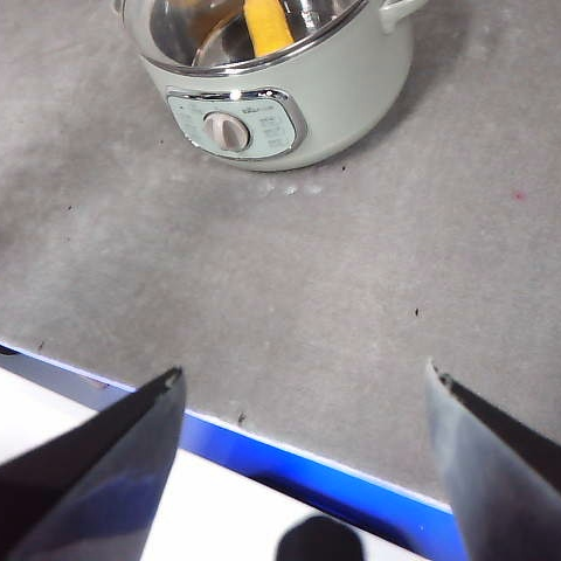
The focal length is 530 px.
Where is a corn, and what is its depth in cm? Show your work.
Pixel: (265, 26)
Edge pixels: (248, 30), (286, 19)
Apparent span = sqrt((286 - 248)**2 + (30 - 19)**2) = 40 px
Physical span ~ 3.7 cm
Distance = focal length * physical span / apparent span = 530 * 3.7 / 40 = 49.0 cm
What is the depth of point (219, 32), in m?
0.544
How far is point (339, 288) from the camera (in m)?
0.444
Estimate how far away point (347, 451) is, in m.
0.384
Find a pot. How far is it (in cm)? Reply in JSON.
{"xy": [316, 81], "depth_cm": 40.9}
